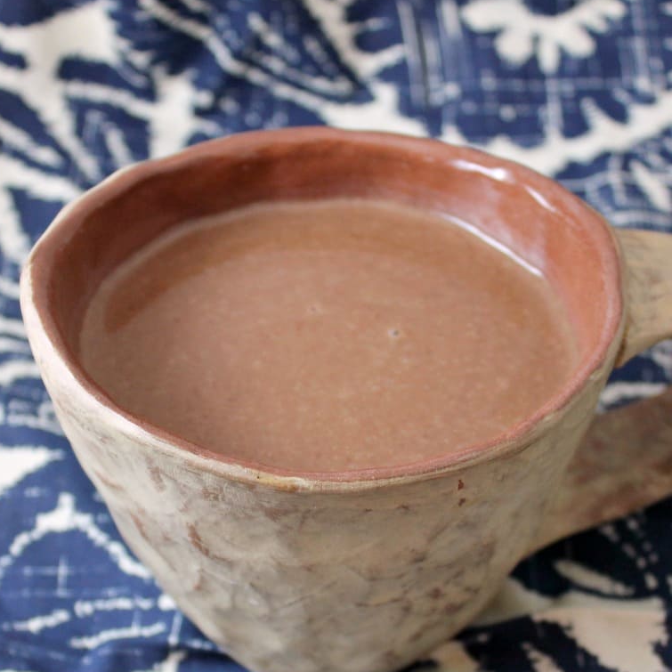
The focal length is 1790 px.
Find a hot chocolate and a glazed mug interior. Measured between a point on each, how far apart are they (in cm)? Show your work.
Hot chocolate: pixel (327, 336), depth ≈ 30.8 cm
Glazed mug interior: pixel (338, 175), depth ≈ 33.1 cm
Offset across the image ≈ 3.2 cm
Depth offset = 33.1 - 30.8 = 2.3 cm
Total distance = sqrt(offset across the image^2 + depth offset^2) = sqrt(3.2^2 + 2.3^2) = 3.9 cm
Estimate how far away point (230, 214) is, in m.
0.333
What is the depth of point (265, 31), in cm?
40.9
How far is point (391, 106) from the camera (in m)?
0.416
